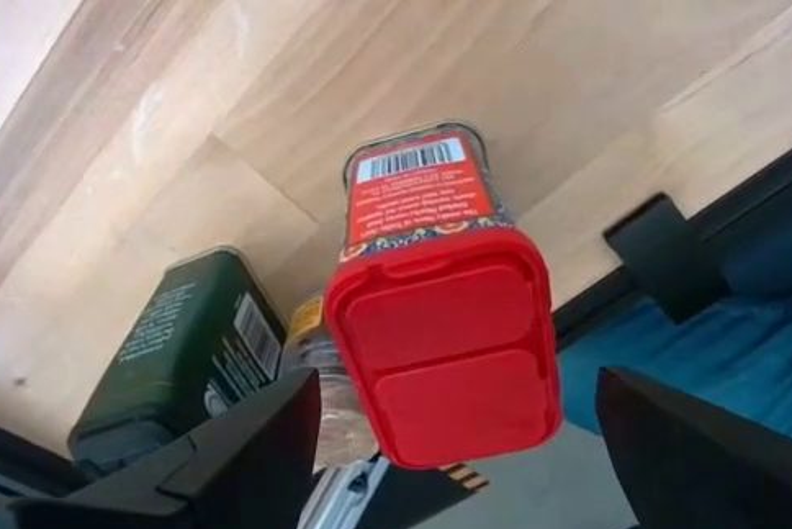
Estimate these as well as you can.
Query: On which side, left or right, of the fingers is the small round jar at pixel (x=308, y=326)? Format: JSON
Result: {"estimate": "left"}
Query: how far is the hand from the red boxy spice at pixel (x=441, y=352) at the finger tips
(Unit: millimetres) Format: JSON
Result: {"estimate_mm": 12}
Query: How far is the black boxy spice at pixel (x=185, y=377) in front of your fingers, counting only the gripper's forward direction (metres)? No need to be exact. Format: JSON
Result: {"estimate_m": 0.03}
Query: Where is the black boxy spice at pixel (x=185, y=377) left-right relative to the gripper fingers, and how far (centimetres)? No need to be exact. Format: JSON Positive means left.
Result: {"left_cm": 7}
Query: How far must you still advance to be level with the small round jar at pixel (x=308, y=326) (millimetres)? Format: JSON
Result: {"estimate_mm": 72}
